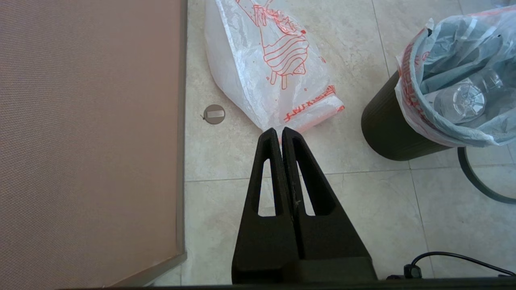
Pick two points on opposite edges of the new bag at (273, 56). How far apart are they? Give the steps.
True span ≈ 29.8 cm
Edges: (217, 85), (313, 36)
Apparent span = sqrt((313 - 217)^2 + (85 - 36)^2) = 108 px
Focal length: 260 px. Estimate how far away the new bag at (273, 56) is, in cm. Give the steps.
Distance = focal length * true span / apparent span = 260 * 29.8 / 108 = 71.7 cm
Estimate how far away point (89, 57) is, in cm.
36.2
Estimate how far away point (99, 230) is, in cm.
33.0
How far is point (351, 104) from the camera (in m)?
0.768
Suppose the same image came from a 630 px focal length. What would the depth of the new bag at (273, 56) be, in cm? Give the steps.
Distance = focal length * true span / apparent span = 630 * 29.8 / 108 = 173.8 cm
